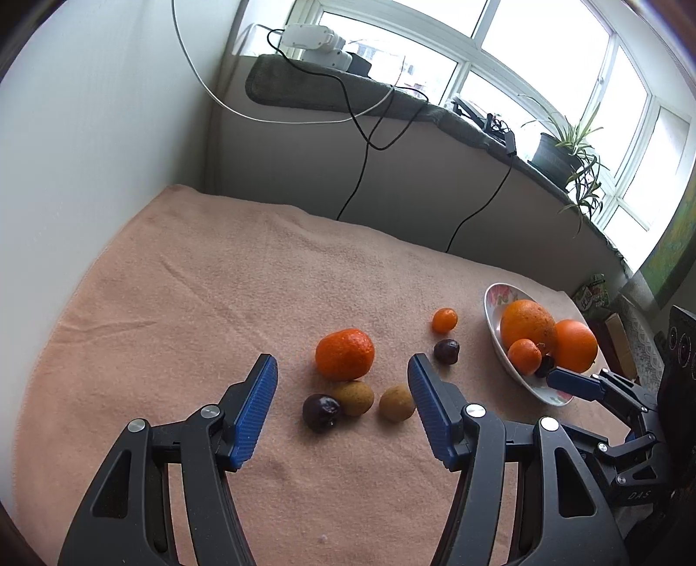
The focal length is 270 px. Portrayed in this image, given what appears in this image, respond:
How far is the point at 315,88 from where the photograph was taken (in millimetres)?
320

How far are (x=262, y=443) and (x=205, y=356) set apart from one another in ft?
0.229

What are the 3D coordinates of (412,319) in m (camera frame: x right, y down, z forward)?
(0.068, 0.029, 0.252)

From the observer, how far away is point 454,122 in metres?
0.362

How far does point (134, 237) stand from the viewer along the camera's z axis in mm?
202

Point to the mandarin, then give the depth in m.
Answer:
(345, 354), 0.167 m

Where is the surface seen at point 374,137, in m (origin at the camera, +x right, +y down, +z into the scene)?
(0.051, -0.244, 0.378)

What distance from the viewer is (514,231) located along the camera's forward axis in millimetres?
514

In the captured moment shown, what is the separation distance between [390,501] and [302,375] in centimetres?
10.6

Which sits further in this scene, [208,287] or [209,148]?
[209,148]

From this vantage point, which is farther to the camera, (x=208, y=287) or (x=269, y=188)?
(x=269, y=188)

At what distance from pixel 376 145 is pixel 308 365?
360mm

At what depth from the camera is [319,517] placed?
11.1 cm

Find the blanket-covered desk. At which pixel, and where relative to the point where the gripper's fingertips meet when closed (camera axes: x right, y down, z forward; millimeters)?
(196, 283), offset (-122, -40, 69)

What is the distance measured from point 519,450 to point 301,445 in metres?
0.124

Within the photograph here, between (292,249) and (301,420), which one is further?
(292,249)

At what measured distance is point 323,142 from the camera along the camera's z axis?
1.251 ft

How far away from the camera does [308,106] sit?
34.0 centimetres

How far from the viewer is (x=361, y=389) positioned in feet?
0.543
